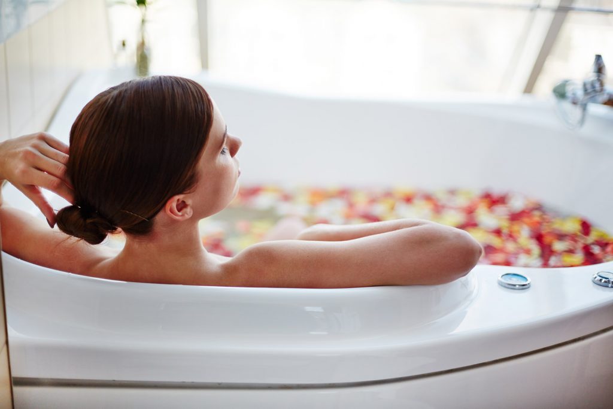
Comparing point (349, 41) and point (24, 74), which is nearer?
point (24, 74)

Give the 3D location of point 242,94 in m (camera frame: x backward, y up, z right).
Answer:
(-2.18, 0.38, -0.22)

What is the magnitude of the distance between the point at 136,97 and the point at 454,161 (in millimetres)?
1556

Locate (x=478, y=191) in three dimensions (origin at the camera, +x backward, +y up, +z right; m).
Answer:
(-2.29, 0.05, 0.63)

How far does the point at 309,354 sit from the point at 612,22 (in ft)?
9.96

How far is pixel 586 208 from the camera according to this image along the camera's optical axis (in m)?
2.08

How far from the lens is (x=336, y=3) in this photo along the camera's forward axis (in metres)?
4.96

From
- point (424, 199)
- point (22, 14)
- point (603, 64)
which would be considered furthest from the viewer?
point (424, 199)

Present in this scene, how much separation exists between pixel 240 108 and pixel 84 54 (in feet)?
1.78

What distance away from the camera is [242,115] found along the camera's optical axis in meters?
2.20

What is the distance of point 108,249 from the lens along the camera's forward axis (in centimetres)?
120

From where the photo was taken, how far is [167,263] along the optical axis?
3.49 ft

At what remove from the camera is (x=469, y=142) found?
2244 millimetres

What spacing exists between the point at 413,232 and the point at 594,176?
49.4 inches

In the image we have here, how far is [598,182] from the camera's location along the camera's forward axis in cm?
204

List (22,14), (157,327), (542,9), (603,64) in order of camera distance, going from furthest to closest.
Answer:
(542,9) > (603,64) > (22,14) > (157,327)

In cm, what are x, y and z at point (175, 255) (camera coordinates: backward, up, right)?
(-107, -9, -22)

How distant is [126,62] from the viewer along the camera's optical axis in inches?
89.0

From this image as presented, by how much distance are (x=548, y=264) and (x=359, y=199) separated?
2.25ft

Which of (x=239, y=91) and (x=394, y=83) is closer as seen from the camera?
(x=239, y=91)

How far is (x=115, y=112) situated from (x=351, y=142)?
1391 mm

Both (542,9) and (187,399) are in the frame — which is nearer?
(187,399)

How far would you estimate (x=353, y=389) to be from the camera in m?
0.98
